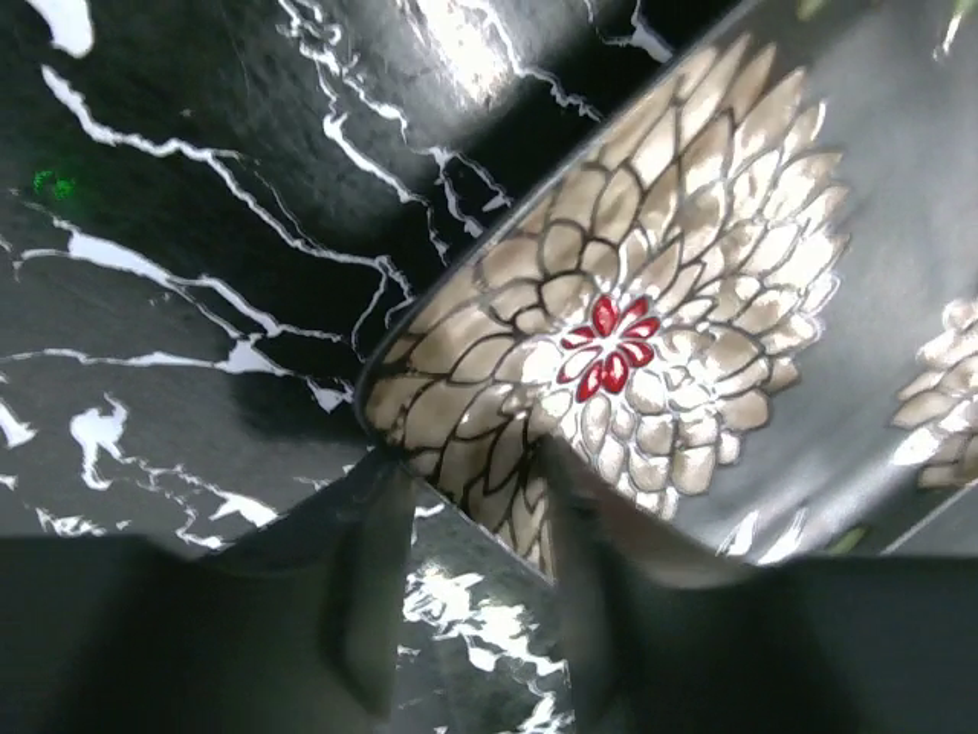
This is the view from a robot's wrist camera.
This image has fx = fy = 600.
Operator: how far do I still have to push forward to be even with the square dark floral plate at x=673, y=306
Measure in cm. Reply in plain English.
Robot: 2.2cm ahead.
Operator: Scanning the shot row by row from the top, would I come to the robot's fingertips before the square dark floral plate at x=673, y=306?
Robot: No.
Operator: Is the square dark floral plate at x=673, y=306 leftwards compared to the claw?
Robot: no
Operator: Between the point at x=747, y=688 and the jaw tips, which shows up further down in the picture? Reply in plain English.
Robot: In the picture, the point at x=747, y=688 appears further down.
